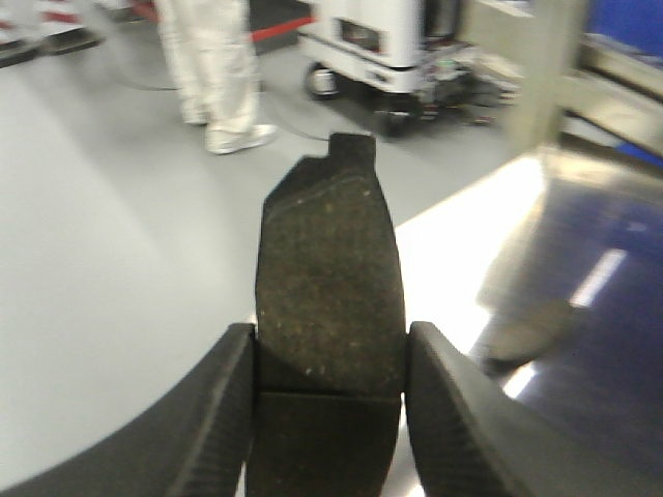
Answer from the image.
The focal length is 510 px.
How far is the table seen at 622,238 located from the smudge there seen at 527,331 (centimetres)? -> 16.7 centimetres
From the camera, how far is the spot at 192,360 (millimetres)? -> 1380 millimetres
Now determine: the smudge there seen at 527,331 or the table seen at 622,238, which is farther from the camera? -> The table
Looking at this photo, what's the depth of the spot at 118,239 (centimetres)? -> 180.3 centimetres
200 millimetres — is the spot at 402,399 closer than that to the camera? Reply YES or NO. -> YES
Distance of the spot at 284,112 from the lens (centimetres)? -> 247.3 centimetres
